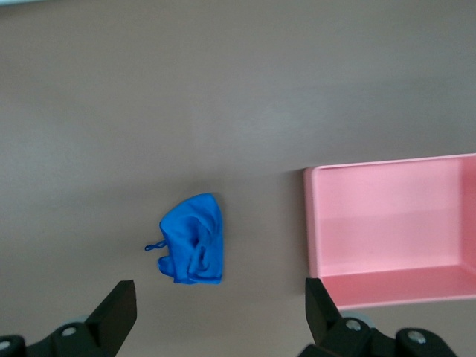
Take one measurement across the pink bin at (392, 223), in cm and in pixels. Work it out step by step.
Physical size ≈ 25.5 cm
Edges: (388, 161), (400, 303)
Size in the image = sqrt((400 - 388)^2 + (303 - 161)^2) = 143 px
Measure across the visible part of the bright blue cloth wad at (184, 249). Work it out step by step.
Physical size ≈ 15.8 cm
Edges: (184, 201), (184, 282)
Size in the image = 282 - 201 = 81 px
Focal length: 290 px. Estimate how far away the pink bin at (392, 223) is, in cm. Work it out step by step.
Depth = focal length * physical size / size in the image = 290 * 25.5 / 143 = 51.7 cm
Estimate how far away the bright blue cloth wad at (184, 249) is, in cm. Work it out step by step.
Depth = focal length * physical size / size in the image = 290 * 15.8 / 81 = 56.6 cm
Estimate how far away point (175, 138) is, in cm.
54.7
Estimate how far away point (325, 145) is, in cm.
54.8
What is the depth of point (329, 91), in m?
0.537
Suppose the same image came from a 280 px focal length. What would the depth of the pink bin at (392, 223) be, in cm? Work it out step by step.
Depth = focal length * physical size / size in the image = 280 * 25.5 / 143 = 49.9 cm
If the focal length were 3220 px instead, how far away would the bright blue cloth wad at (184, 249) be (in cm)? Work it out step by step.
Depth = focal length * physical size / size in the image = 3220 * 15.8 / 81 = 628.1 cm
